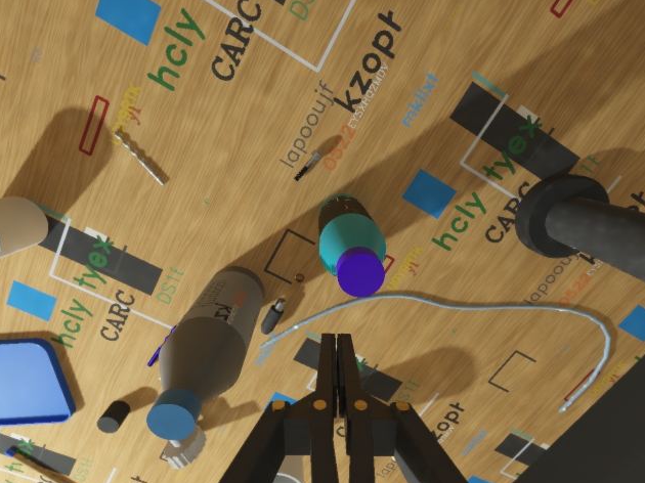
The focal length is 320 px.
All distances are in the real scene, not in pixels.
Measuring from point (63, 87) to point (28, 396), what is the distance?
1.254 feet

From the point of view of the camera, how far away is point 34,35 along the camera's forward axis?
28.8 cm

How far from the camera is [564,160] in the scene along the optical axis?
33.2 centimetres

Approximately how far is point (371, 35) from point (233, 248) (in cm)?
25.1

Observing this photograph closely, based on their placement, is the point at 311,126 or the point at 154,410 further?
the point at 311,126

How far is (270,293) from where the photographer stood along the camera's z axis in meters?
0.373

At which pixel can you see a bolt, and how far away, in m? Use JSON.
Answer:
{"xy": [308, 164], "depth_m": 0.320}

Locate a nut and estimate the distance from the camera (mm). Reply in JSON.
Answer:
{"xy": [297, 279], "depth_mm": 365}

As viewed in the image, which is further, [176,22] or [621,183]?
[621,183]

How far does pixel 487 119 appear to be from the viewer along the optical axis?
0.318 meters

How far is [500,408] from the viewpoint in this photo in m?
0.436

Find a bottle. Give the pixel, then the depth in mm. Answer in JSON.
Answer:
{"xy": [352, 245], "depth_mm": 214}

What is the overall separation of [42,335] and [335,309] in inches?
13.88

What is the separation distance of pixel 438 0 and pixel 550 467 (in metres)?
1.845

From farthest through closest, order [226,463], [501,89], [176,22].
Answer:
[226,463] → [501,89] → [176,22]

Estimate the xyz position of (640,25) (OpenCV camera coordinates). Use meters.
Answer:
(0.296, -0.201, 0.295)

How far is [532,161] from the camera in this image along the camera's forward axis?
0.332 m

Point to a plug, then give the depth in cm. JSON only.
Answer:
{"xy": [272, 316], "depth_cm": 36.5}

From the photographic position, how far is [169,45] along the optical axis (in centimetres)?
29.3

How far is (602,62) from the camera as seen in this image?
0.304 meters

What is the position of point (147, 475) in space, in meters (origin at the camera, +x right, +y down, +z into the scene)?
(-0.252, 0.337, 0.460)
